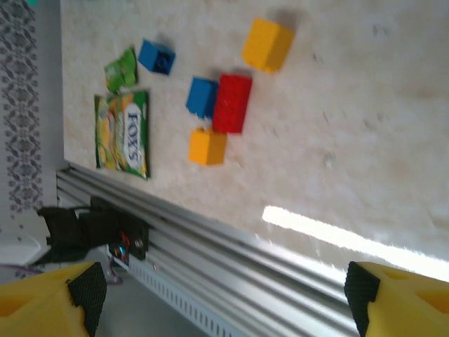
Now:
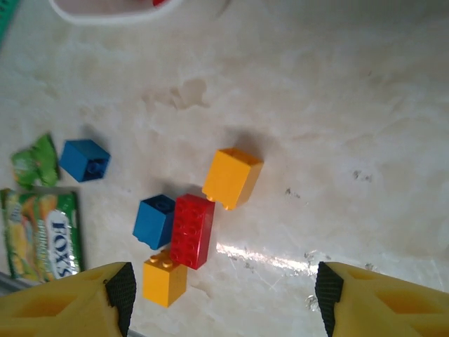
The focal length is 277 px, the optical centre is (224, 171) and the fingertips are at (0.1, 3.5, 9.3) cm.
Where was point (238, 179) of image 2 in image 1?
[269, 35]
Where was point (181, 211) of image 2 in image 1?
[224, 84]
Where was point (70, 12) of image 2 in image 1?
out of view
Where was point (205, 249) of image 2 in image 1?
[241, 120]
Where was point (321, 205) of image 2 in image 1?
[343, 64]
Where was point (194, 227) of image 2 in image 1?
[234, 97]
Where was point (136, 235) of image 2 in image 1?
[188, 107]
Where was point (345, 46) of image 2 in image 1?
out of view
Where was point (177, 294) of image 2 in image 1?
[215, 160]
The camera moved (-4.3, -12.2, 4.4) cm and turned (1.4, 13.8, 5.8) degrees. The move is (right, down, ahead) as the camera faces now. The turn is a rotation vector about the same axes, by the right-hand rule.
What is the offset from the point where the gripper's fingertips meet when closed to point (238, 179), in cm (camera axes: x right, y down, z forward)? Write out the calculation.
In image 1: (269, 35)
Lens distortion: small
Corrected for the turn = (269, 35) rotated by (-1.4, -13.8, -5.8) degrees = (188, 43)
Disparity in y = 43 - 179 = -136 px
Pixels from centre = 43 - 171 = -128 px
Depth = (focal length × move down - pixels from centre × move ahead) / disparity = (277 × (-12.2) - (-128) × 4.4) / (-136) = (-3379.4 - (-563.2)) / (-136) = -2816.2 / (-136) = 20.7 cm
Right of the camera = (x - centre x) × depth / focal length = (238 - 224) × 20.7 / 277 = 1.0 cm
Down from the camera = (y - centre y) × depth / focal length = (179 - 171) × 20.7 / 277 = 0.6 cm
Offset = (right, down, depth) - fingertips = (1.0, 0.6, 20.7) - (0.1, 3.5, 9.3) = (0.9, -2.9, 11.4) cm
Would closing now pinch that exact spot? no
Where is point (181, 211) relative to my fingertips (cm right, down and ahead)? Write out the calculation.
In image 1: (224, 84)
Lens distortion: small
Corrected for the turn = (224, 84) rotated by (-1.4, -13.8, -5.8) degrees = (147, 93)
Disparity in y = 93 - 211 = -118 px
Pixels from centre = 93 - 171 = -78 px
Depth = (focal length × move down - pixels from centre × move ahead) / disparity = (277 × (-12.2) - (-78) × 4.4) / (-118) = (-3379.4 - (-343.2)) / (-118) = -3036.2 / (-118) = 25.7 cm
Right of the camera = (x - centre x) × depth / focal length = (181 - 224) × 25.7 / 277 = -4.0 cm
Down from the camera = (y - centre y) × depth / focal length = (211 - 171) × 25.7 / 277 = 3.7 cm
Offset = (right, down, depth) - fingertips = (-4.0, 3.7, 25.7) - (0.1, 3.5, 9.3) = (-4.1, 0.2, 16.4) cm
Would closing now pinch that exact spot? no
